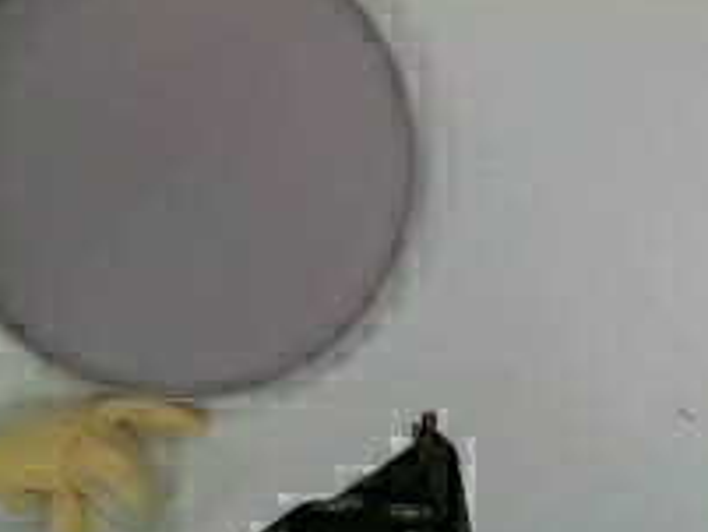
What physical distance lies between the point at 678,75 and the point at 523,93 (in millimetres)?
78

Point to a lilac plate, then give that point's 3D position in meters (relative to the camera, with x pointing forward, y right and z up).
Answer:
(170, 149), at (0.498, -0.083, 0.053)

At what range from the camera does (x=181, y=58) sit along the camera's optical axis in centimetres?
49.6

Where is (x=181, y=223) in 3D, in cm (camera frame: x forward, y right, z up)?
(50.0, -7.9, 1.9)

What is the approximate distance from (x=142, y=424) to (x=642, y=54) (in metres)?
0.305

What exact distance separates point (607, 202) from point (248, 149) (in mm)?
178

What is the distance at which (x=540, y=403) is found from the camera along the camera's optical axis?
0.532 metres

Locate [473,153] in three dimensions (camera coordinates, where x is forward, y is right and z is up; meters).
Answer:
(0.527, 0.058, 0.055)

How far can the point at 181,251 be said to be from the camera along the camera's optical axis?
0.500 meters

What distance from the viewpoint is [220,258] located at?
1.643 ft

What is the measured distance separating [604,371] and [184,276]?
210 mm

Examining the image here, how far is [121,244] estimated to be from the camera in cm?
49.9

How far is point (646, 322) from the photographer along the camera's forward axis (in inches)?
21.01

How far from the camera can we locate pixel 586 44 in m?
0.532

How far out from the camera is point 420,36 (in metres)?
0.523
